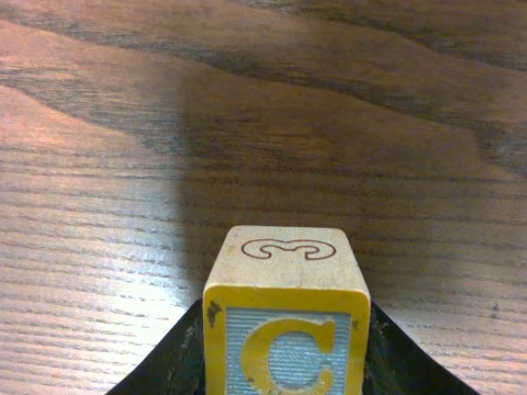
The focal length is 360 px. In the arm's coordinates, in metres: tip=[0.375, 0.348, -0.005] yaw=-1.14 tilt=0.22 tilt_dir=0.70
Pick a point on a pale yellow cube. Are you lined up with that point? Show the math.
Pale yellow cube: at (286, 290)
Going straight down, the gripper lands at: (270, 326)
Offset right in the image ~ 0.005 m
Offset up in the image ~ 0.022 m
Image right, in the arm's axes = (cos(yaw), sin(yaw)) = (cos(-1.14), sin(-1.14)) = (0.418, -0.909)
Image up, in the arm's axes = (-sin(yaw), cos(yaw)) = (0.909, 0.418)
Move = offset right * image right + offset up * image up = 0.005 * (0.418, -0.909) + 0.022 * (0.909, 0.418) = (0.022, 0.005) m
New position = tip + move = (0.375, 0.348) + (0.022, 0.005) = (0.397, 0.353) m
Distance to move = sqrt(0.022**2 + 0.005**2) = 0.023 m
Lined up (within 0.02 m)? 0.023 >= 0.02, so no
